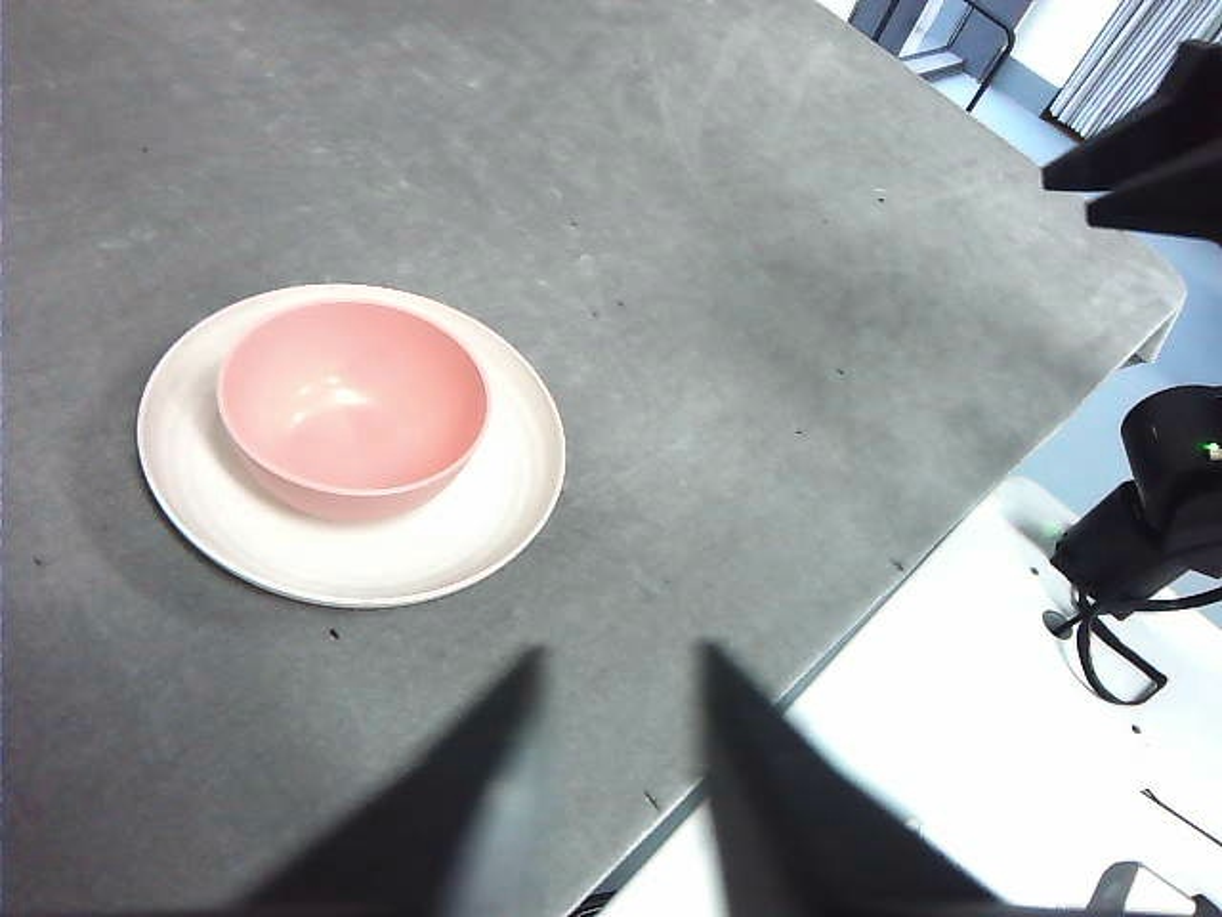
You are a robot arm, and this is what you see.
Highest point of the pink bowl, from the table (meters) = 0.04
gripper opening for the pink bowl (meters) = 0.12
